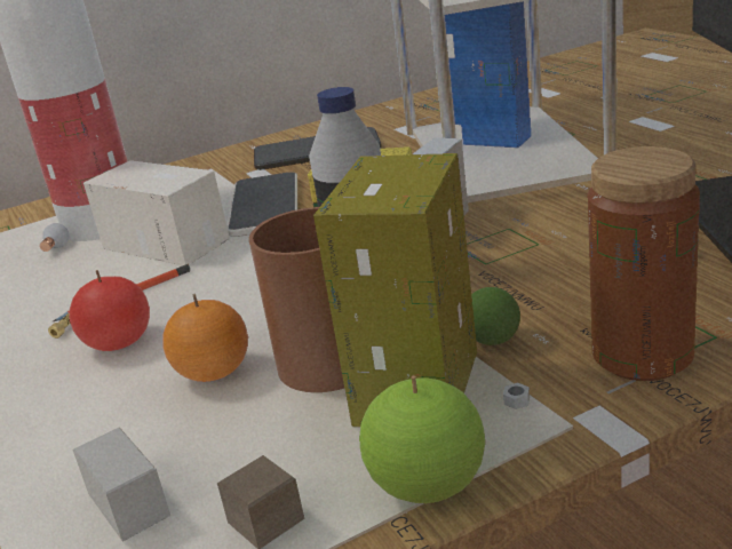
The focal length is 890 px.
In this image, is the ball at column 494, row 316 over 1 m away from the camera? No
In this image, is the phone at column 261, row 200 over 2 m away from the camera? No
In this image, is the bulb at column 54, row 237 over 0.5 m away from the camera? Yes
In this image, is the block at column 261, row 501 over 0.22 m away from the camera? Yes
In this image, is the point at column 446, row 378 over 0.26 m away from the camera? Yes
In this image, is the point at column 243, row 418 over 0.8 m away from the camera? No
